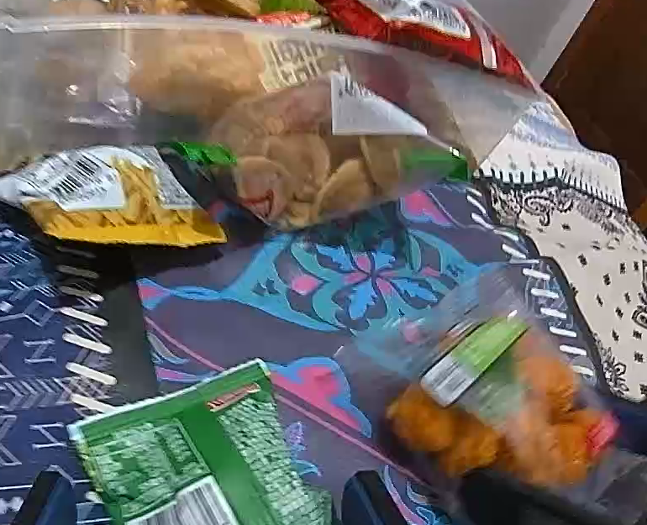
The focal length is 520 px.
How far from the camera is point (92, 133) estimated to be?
19.7 cm

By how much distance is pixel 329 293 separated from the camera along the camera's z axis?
191mm

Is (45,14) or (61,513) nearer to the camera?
(61,513)

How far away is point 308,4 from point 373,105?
13.2cm

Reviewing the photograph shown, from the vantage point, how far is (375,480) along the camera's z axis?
0.106m

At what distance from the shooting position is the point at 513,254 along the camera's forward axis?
249mm

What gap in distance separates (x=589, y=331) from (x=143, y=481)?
0.697ft

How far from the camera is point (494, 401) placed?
13.7 cm

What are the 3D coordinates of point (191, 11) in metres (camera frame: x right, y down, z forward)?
(-0.056, -0.123, 0.223)

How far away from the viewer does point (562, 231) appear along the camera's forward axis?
302 mm

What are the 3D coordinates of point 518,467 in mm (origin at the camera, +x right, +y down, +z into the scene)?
(59, 55, 134)

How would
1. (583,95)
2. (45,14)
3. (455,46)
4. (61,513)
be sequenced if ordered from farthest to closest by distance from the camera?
(583,95) → (455,46) → (45,14) → (61,513)

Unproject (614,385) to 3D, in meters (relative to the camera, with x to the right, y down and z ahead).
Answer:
(0.145, 0.052, 0.219)

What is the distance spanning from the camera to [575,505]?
0.370 ft

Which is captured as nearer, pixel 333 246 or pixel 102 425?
pixel 102 425

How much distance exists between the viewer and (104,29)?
158mm

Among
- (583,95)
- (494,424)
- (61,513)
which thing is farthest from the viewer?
(583,95)

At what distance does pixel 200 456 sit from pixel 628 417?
0.484 ft

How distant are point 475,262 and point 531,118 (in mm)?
254

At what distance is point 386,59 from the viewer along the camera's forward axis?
20.1 centimetres

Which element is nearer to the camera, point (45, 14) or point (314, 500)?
point (314, 500)

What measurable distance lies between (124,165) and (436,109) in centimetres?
14.6

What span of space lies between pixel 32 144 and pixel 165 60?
2.71 inches
